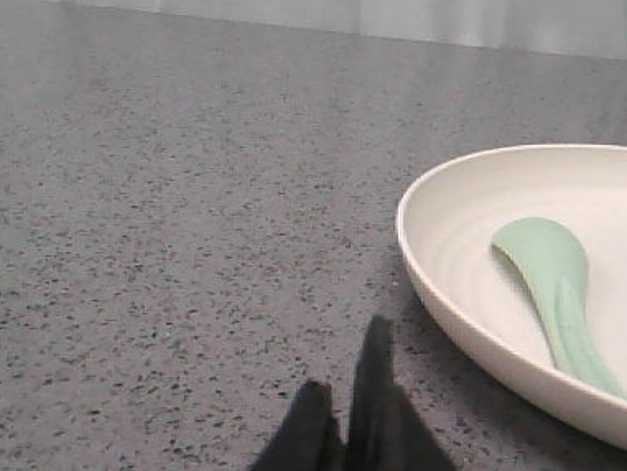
> Guess how far pixel [185, 134] is from the lens. (in centimeters) Answer in JSON.
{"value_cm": 45.2}
> Guess how far pixel [473, 280] is from the lens. (in centimeters) Answer in JSON.
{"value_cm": 30.6}
> Guess how far pixel [529, 366] is from the lens. (in centimeters) Answer in JSON.
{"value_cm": 21.5}
> Guess how far pixel [336, 312] is from the lens. (in centimeters) Answer in JSON.
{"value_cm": 29.0}
> Guess how far pixel [46, 432] is from the lens. (in centimeters) Answer in JSON.
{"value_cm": 22.3}
> Guess how far pixel [130, 359] is from the lens. (in centimeters) Answer in JSON.
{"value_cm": 25.5}
